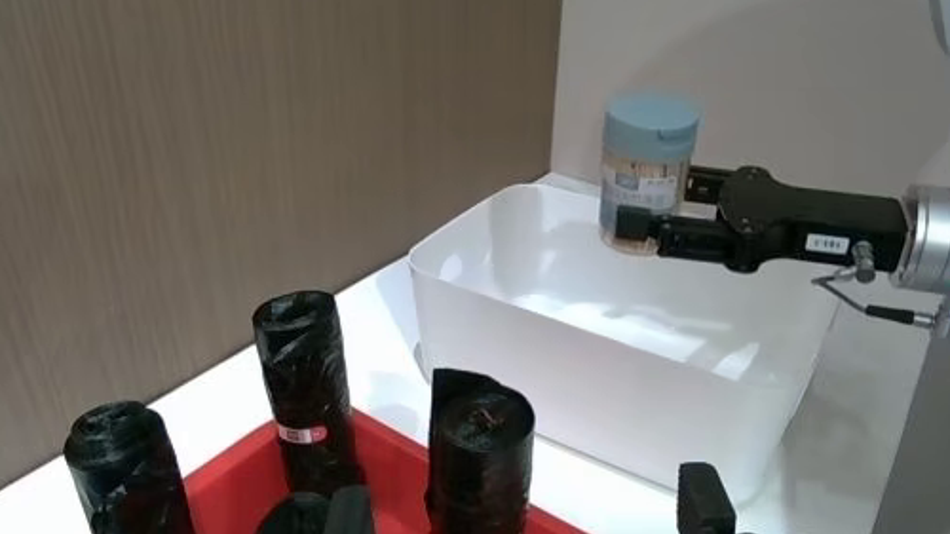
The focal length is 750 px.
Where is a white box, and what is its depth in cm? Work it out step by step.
Location: (654, 363)
Edges: (413, 274), (801, 394)
Size in the image = √((801 − 413)² + (394 − 274)²) = 406 px
Actual size ≈ 27.4 cm
Depth = focal length × actual size ÷ size in the image = 750 × 27.4 ÷ 406 = 50.6 cm
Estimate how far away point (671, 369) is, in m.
0.46
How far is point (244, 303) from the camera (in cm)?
64.0
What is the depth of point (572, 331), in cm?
48.8
